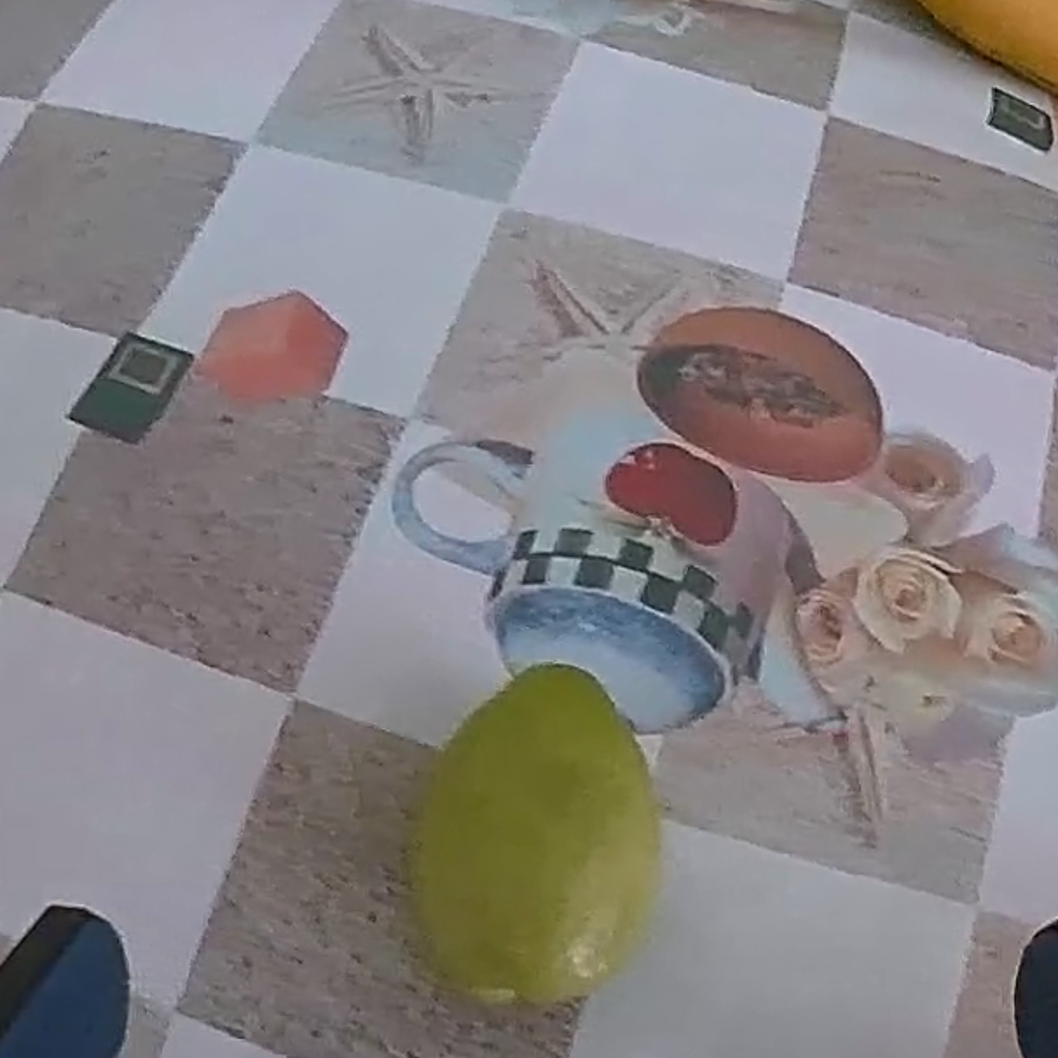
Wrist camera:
Please report the distance between the lens and the green pear-shaped fruit located at (538,819). (in cm) Answer in a sentence.
From the lens, the green pear-shaped fruit located at (538,819) is about 15.3 cm away.
Measure the width of the green pear-shaped fruit located at (538,819) from the image. (in cm) Answer in a sentence.
The estimated width of the green pear-shaped fruit located at (538,819) is 3.7 cm.
